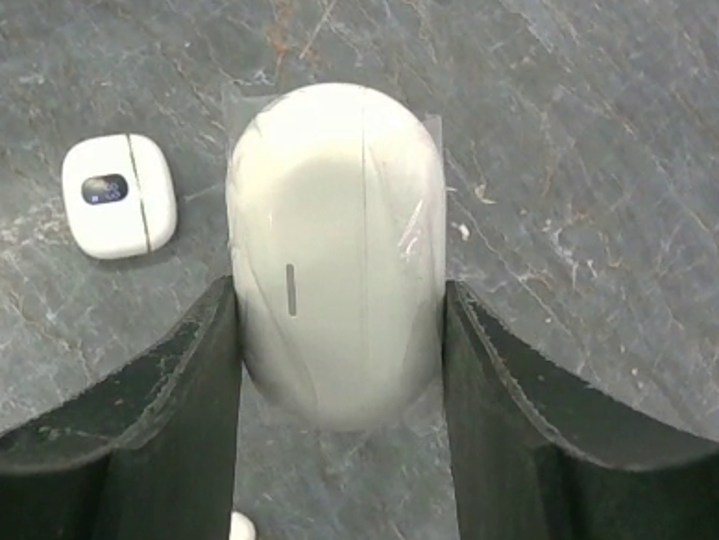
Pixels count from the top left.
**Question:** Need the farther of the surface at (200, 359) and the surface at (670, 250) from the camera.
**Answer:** the surface at (670, 250)

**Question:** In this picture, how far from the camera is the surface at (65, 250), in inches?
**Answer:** approx. 12.3 inches

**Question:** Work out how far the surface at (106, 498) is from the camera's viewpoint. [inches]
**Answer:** approx. 2.5 inches

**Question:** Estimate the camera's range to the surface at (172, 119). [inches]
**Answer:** approx. 13.3 inches

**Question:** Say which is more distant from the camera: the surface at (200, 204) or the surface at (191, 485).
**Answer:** the surface at (200, 204)

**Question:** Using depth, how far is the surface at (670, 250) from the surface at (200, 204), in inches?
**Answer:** approx. 10.3 inches

